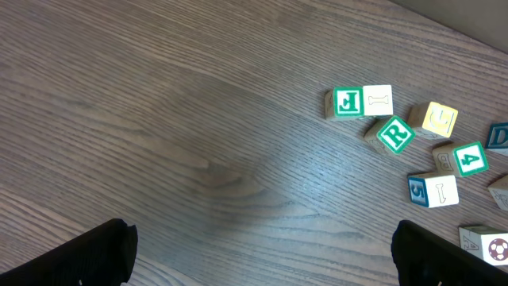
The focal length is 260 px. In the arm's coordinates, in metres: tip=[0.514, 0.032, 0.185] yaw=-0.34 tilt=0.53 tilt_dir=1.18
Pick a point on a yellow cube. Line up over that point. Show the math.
Yellow cube: at (432, 117)
Going straight down, the gripper lands at: (248, 187)
Gap right in the image: about 0.185 m
Gap up in the image: about 0.073 m
Image right, in the arm's axes = (cos(yaw), sin(yaw)) = (cos(-0.34), sin(-0.34)) = (0.943, -0.333)
Image up, in the arm's axes = (-sin(yaw), cos(yaw)) = (0.333, 0.943)
Move = gap right * image right + gap up * image up = 0.185 * (0.943, -0.333) + 0.073 * (0.333, 0.943) = (0.199, 0.007) m
Goal = tip + move = (0.514, 0.032) + (0.199, 0.007) = (0.713, 0.039) m
Length of the move = sqrt(0.199^2 + 0.007^2) = 0.199 m
Already lined up (within 0.02 m)? 0.199 >= 0.02, so no
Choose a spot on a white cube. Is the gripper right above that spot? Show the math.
White cube: at (432, 186)
Going straight down, the gripper lands at: (248, 187)
Gap right in the image: about 0.184 m
Gap up in the image: about 0.005 m
Image right, in the arm's axes = (cos(yaw), sin(yaw)) = (cos(-0.34), sin(-0.34)) = (0.943, -0.333)
Image up, in the arm's axes = (-sin(yaw), cos(yaw)) = (0.333, 0.943)
Move = gap right * image right + gap up * image up = 0.184 * (0.943, -0.333) + 0.005 * (0.333, 0.943) = (0.175, -0.057) m
Goal = tip + move = (0.514, 0.032) + (0.175, -0.057) = (0.689, -0.025) m
Length of the move = sqrt(0.175^2 + (-0.057)^2) = 0.184 m
Lined up (within 0.02 m)? 0.184 >= 0.02, so no
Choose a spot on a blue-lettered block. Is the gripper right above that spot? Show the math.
Blue-lettered block: at (496, 145)
Going straight down, the gripper lands at: (248, 187)
Gap right in the image: about 0.265 m
Gap up in the image: about 0.047 m
Image right, in the arm's axes = (cos(yaw), sin(yaw)) = (cos(-0.34), sin(-0.34)) = (0.943, -0.333)
Image up, in the arm's axes = (-sin(yaw), cos(yaw)) = (0.333, 0.943)
Move = gap right * image right + gap up * image up = 0.265 * (0.943, -0.333) + 0.047 * (0.333, 0.943) = (0.266, -0.044) m
Goal = tip + move = (0.514, 0.032) + (0.266, -0.044) = (0.780, -0.012) m
Length of the move = sqrt(0.266^2 + (-0.044)^2) = 0.270 m
Lined up (within 0.02 m)? 0.270 >= 0.02, so no
